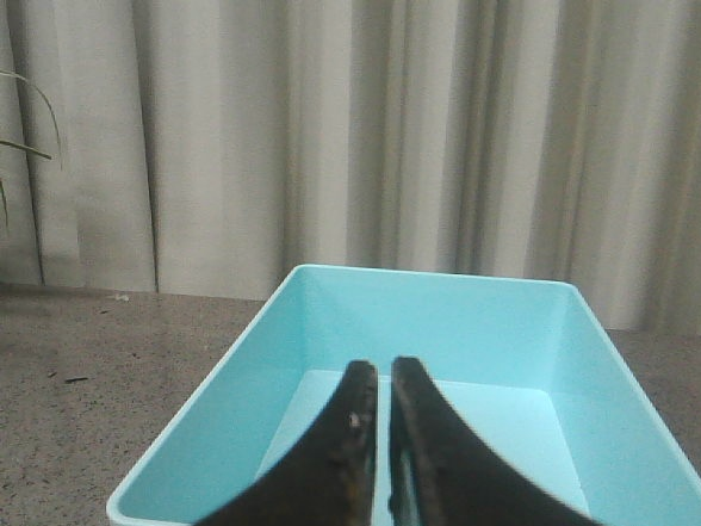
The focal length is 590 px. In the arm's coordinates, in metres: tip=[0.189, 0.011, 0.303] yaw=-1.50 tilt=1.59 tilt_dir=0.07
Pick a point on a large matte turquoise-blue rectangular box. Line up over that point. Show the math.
Large matte turquoise-blue rectangular box: pixel (518, 352)
Spot straight below the gripper: below the image
Gap right in the image ≈ 0.145 m
Gap up in the image ≈ 0.364 m
Image right, in the arm's axes = (cos(yaw), sin(yaw)) = (cos(-1.50), sin(-1.50)) = (0.071, -0.997)
Image up, in the arm's axes = (-sin(yaw), cos(yaw)) = (0.997, 0.071)
Move = gap right × image right + gap up × image up = 0.145 × (0.071, -0.997) + 0.364 × (0.997, 0.071) = (0.373, -0.119) m
New position = tip + move = (0.189, 0.011) + (0.373, -0.119) = (0.562, -0.108) m
Length of the move = √(0.373² + (-0.119)²) = 0.392 m
Lined up already (within 0.02 m)? 0.392 ≥ 0.02, so no
